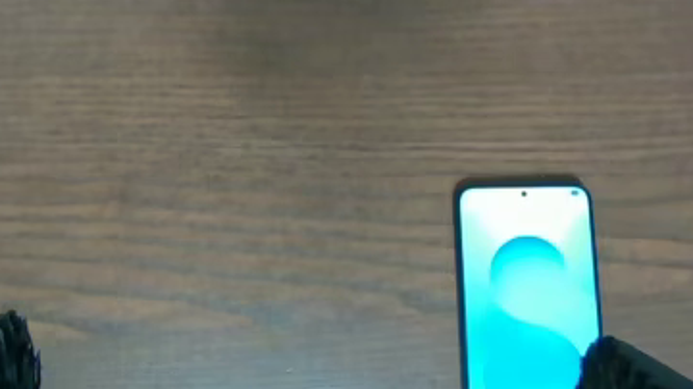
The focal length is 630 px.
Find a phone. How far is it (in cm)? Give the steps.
Pixel: (526, 253)
Edges: (462, 337), (600, 331)
Span in the image = sqrt((600 - 462)^2 + (337 - 331)^2) = 138 px
Actual span: about 7.4 cm
Depth = focal length * actual span / span in the image = 630 * 7.4 / 138 = 33.8 cm
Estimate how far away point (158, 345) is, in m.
0.33
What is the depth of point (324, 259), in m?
0.34
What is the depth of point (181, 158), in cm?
34.3
